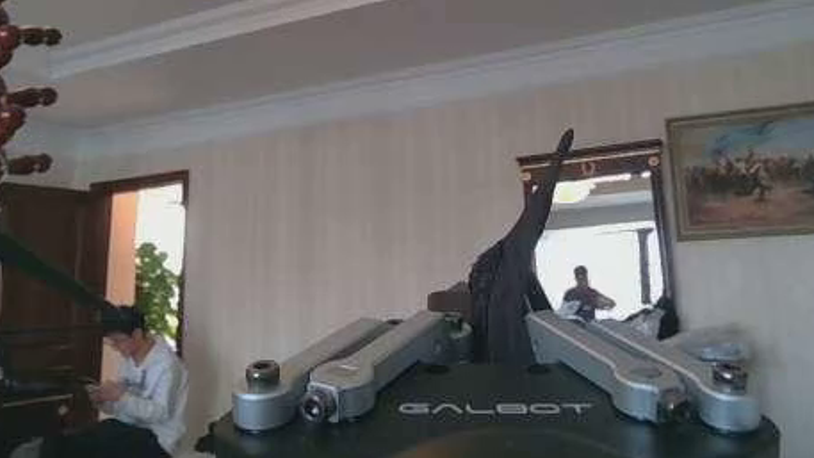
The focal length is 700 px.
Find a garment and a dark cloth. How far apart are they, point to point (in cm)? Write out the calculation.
Garment: at (154, 400), depth ≈ 375.4 cm
Dark cloth: at (111, 444), depth ≈ 352.9 cm
Offset across the image ≈ 19.5 cm
Depth offset = 375.4 − 352.9 = 22.5 cm
Distance = √(offset across the image² + depth offset²) = √(19.5² + 22.5²) = 29.8 cm
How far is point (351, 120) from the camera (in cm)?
434.3
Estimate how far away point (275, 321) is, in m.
4.296
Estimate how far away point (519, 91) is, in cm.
392.0
